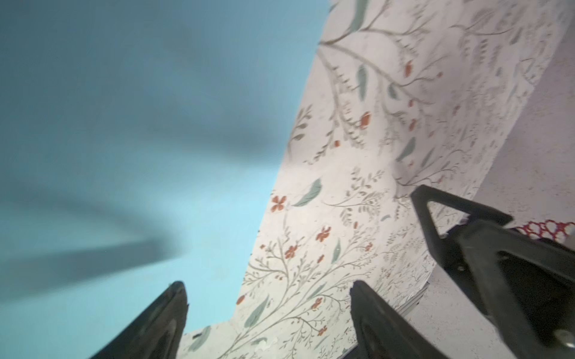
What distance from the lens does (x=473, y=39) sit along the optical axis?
194 millimetres

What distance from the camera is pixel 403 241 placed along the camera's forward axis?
12.36 inches

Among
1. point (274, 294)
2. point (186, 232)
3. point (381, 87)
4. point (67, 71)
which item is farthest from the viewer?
point (274, 294)

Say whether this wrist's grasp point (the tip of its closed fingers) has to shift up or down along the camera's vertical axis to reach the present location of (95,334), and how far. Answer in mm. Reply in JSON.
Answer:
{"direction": "down", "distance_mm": 21}

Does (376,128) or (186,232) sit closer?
(186,232)

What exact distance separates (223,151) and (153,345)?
0.243 ft

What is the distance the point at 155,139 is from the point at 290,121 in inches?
2.64

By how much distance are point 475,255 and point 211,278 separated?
6.04 inches

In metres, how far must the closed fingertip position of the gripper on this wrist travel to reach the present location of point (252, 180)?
0.054

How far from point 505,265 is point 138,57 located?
203 millimetres

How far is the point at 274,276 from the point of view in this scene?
16.1 centimetres

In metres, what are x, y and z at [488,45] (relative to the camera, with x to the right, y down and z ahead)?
(0.235, -0.133, 0.217)

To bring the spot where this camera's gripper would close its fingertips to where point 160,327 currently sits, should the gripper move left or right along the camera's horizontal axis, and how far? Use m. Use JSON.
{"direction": "left", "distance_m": 0.038}

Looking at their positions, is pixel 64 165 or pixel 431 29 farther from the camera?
pixel 431 29

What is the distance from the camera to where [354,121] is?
0.144 meters

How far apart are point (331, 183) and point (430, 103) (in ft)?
0.442

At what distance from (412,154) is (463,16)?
11.4 centimetres

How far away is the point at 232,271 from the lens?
0.436 ft

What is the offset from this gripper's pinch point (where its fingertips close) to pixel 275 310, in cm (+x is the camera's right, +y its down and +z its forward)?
(0.5, 6.1, 8.7)

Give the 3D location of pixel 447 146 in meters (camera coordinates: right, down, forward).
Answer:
(0.235, -0.038, 0.265)

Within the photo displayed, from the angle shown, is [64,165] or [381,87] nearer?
[64,165]

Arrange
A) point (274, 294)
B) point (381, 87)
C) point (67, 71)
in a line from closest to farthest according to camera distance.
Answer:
point (67, 71)
point (381, 87)
point (274, 294)

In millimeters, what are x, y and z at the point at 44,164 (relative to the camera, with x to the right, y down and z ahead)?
(-75, -4, 66)

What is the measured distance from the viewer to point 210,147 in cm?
9.4

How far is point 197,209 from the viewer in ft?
0.336

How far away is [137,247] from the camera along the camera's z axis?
0.093 m

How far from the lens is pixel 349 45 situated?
116mm
